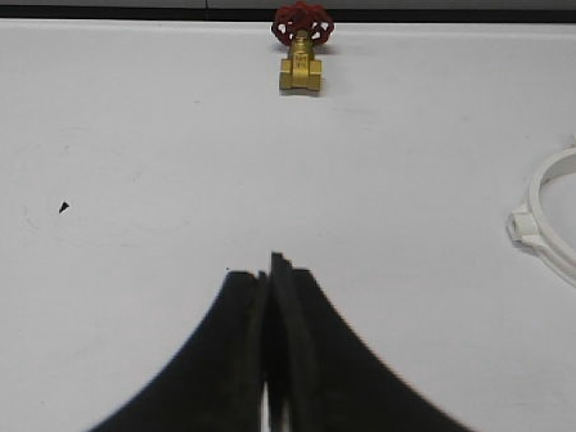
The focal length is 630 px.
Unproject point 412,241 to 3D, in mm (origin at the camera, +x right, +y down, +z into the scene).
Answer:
(80, 16, 415)

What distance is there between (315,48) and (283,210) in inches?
7.39

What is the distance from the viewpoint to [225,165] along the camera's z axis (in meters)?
0.454

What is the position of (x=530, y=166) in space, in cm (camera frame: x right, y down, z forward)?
(17.4, -3.6, 46.1)

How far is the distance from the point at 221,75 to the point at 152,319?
9.10 inches

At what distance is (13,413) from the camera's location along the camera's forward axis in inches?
13.17

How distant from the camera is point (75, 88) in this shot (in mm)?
502

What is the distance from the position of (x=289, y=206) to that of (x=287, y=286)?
31.3 centimetres

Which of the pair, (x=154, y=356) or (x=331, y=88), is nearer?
(x=154, y=356)

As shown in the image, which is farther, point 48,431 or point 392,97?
point 392,97

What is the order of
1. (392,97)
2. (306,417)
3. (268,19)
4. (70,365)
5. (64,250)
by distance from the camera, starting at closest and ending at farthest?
(306,417) < (70,365) < (64,250) < (392,97) < (268,19)

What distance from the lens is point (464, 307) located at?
1.258ft

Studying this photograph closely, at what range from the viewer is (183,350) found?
0.092m

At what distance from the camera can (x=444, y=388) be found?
0.351m

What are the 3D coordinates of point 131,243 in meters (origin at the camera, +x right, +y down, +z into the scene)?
(-0.101, 0.018, 0.406)

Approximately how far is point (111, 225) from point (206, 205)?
64 mm

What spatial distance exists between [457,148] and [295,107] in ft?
0.417

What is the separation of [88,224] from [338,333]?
347mm

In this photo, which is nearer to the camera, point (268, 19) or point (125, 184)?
point (125, 184)

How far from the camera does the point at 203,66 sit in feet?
1.726

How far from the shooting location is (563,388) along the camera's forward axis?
35.3cm

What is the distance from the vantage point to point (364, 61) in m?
0.536

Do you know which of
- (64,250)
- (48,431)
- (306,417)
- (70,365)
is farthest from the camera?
(64,250)
